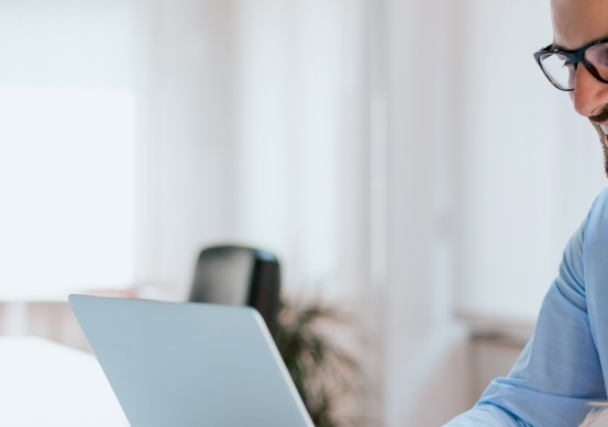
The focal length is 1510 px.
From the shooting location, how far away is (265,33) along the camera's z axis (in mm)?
5708

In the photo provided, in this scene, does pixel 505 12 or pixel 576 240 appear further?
pixel 505 12

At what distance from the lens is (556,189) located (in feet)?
16.1

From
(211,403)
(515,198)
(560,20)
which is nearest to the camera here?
(211,403)

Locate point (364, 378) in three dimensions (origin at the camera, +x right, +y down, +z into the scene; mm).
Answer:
(227, 618, 5678)

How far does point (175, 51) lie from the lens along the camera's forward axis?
5574mm

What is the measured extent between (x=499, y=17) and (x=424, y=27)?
400 millimetres

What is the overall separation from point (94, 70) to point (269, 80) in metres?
0.67

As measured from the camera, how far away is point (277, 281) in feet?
11.2

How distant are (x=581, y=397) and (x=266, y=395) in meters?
0.80

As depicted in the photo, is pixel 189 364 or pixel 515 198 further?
pixel 515 198

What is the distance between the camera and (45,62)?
5410 millimetres

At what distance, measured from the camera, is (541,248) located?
503 cm

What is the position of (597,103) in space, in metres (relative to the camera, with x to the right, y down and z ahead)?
(0.32, -0.12, 1.65)

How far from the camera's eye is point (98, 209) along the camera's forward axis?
214 inches

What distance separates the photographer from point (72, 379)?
8.86ft

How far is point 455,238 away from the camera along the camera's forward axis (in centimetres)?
567

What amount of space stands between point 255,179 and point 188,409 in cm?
444

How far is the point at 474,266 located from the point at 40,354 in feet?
8.57

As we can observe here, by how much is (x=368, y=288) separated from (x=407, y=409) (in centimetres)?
48

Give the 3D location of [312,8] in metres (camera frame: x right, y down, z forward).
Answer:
(0.03, -0.78, 5.78)

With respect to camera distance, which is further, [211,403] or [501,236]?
[501,236]

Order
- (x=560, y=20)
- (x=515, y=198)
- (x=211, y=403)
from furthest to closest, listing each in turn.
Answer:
1. (x=515, y=198)
2. (x=560, y=20)
3. (x=211, y=403)
